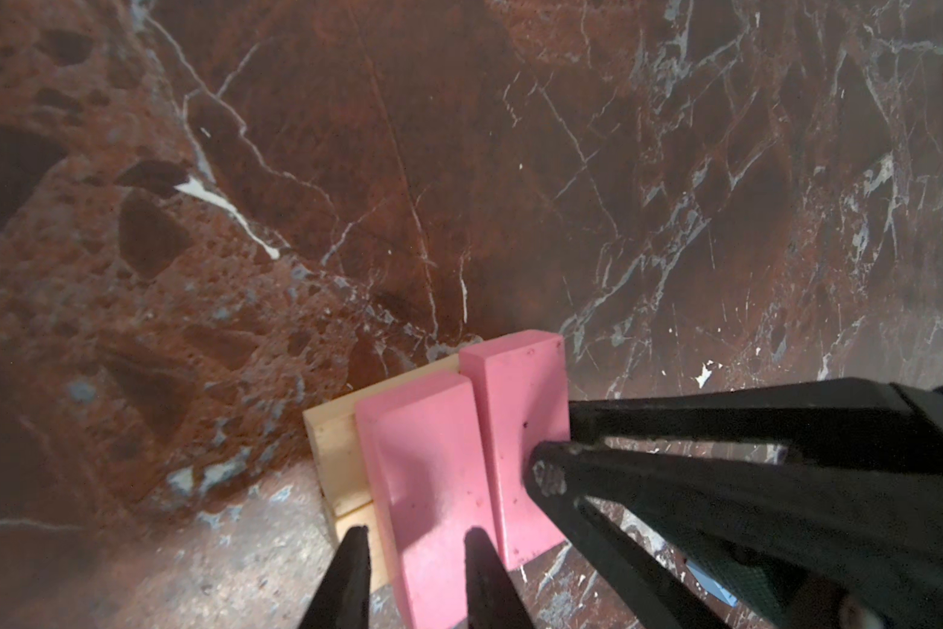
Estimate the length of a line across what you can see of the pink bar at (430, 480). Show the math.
Actual span: about 6.2 cm
Edge pixels: (409, 382), (460, 621)
Span in pixels = sqrt((460 - 409)^2 + (621 - 382)^2) = 244 px
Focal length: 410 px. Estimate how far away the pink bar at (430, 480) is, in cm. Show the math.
Distance from the camera = focal length * actual span / span in pixels = 410 * 6.2 / 244 = 10.4 cm
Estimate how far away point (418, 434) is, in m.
0.100
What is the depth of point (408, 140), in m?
0.123
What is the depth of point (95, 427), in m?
0.094
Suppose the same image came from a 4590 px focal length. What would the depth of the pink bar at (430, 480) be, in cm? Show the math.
Distance from the camera = focal length * actual span / span in pixels = 4590 * 6.2 / 244 = 116.6 cm
